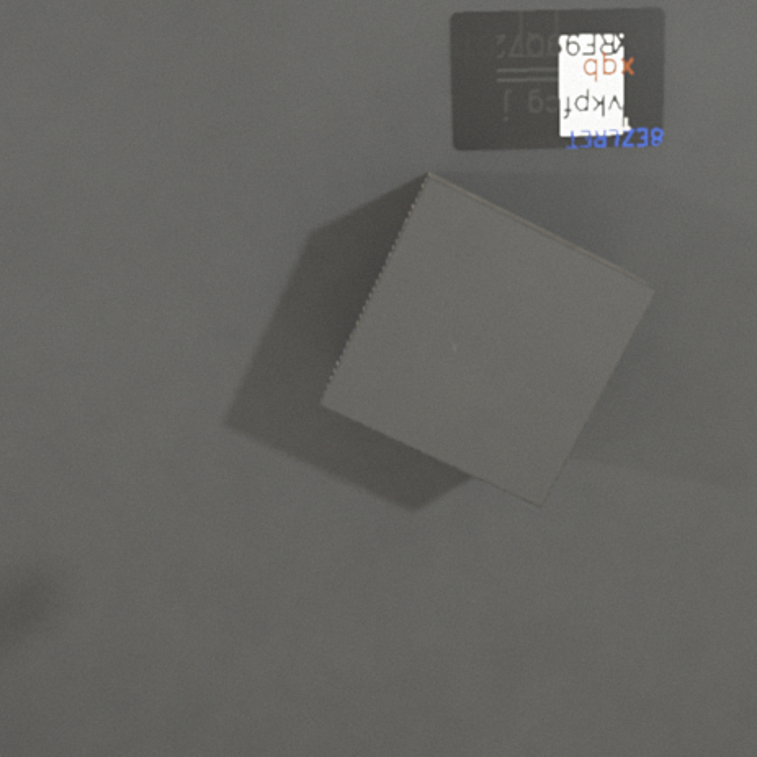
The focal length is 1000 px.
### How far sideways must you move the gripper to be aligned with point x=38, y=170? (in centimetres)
16.7 left

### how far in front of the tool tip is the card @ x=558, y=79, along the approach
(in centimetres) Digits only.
32.5

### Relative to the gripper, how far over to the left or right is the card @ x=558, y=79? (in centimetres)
4.5 right

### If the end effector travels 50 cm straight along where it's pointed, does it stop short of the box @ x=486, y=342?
No

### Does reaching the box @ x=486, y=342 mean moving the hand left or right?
right

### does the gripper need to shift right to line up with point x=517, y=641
Yes

